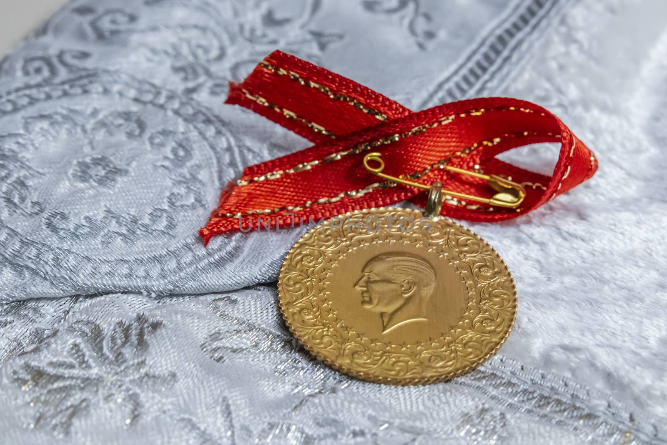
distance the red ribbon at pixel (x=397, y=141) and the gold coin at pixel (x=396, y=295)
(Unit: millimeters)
18 mm
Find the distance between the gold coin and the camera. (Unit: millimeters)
79 mm
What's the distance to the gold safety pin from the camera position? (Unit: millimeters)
93 mm
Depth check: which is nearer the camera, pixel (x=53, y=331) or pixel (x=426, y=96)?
Pixel (x=53, y=331)
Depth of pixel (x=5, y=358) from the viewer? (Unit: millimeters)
77 mm
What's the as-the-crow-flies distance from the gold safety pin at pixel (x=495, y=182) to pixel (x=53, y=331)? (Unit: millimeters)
46 mm
